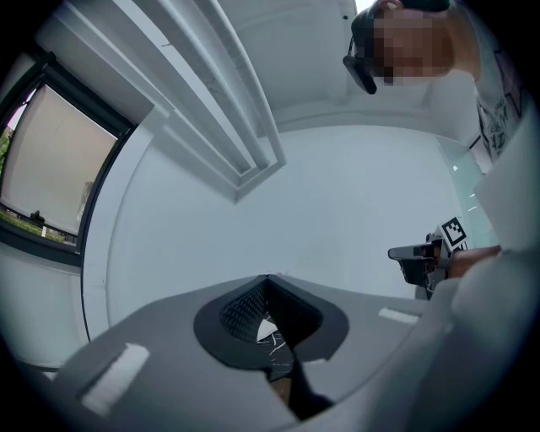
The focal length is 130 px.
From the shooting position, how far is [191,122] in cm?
73.8

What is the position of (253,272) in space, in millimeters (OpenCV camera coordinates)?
(-128, 497, 1031)

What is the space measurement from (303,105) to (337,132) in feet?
3.432

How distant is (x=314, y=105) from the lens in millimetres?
1599

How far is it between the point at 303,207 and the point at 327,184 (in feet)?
0.991

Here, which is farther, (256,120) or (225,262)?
(256,120)

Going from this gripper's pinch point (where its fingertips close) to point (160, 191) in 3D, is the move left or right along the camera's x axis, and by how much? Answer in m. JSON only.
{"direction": "left", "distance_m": 0.621}

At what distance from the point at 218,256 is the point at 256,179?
86.0 cm

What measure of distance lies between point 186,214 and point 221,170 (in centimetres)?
54.3

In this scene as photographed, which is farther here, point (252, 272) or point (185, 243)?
point (252, 272)

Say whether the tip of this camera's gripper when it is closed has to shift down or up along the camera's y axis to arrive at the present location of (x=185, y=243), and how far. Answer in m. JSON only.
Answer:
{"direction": "down", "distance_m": 0.141}

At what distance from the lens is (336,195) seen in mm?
987

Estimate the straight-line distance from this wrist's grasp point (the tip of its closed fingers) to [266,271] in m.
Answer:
0.982

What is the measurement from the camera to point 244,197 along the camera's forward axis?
130.9cm

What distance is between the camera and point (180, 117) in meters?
0.643

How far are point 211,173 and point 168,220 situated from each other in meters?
0.530

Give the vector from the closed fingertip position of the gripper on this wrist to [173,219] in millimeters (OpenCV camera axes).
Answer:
(-589, -20, 562)

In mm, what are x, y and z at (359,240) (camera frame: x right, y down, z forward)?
(677, 193, 826)

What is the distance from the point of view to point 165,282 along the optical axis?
578 millimetres

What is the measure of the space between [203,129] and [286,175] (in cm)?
84.6

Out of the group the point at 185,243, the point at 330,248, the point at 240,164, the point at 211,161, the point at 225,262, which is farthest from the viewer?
the point at 240,164

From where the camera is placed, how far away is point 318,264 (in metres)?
0.880

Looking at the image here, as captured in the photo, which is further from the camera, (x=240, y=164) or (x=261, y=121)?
(x=240, y=164)

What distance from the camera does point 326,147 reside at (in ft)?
3.790

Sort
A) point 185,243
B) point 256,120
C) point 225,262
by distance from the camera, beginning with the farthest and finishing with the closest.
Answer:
1. point 256,120
2. point 225,262
3. point 185,243

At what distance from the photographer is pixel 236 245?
116.1 cm

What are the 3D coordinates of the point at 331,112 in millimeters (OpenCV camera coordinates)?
(920, -1497, 1462)
